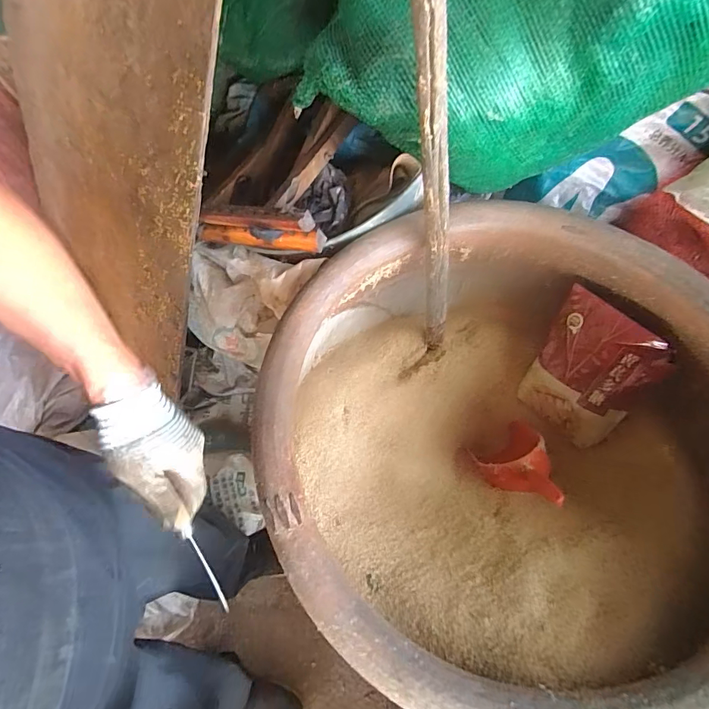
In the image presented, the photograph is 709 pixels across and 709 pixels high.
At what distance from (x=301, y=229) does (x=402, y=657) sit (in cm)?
56.5

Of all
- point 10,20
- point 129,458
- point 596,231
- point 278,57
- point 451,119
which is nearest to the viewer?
point 129,458

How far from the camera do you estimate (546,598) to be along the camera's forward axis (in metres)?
0.587

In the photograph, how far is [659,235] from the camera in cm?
76.1

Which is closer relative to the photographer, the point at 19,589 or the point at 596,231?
the point at 19,589

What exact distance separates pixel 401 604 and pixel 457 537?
0.495 feet

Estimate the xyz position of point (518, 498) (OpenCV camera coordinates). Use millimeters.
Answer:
(301, 264, 786)

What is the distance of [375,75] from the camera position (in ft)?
1.737

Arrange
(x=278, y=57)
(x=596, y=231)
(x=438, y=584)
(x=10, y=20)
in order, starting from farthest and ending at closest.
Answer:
(x=10, y=20) > (x=278, y=57) > (x=596, y=231) > (x=438, y=584)

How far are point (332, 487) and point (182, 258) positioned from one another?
0.484 m

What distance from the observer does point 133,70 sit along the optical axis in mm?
708

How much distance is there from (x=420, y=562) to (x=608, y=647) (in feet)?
0.834

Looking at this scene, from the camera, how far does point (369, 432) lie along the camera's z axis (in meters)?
0.834

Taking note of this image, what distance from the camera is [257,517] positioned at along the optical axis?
105.6 centimetres

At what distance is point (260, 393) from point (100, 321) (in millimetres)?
253

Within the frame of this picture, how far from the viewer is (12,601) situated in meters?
0.250

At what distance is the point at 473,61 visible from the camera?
0.520 meters

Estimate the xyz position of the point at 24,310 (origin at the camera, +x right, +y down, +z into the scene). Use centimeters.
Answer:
(-26.0, -3.5, 33.8)

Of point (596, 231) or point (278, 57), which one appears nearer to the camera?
point (596, 231)

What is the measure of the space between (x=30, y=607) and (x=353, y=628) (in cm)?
32.7

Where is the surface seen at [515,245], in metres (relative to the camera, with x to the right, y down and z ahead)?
(0.301, -0.203, 0.800)

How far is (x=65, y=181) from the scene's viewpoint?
1.075 meters
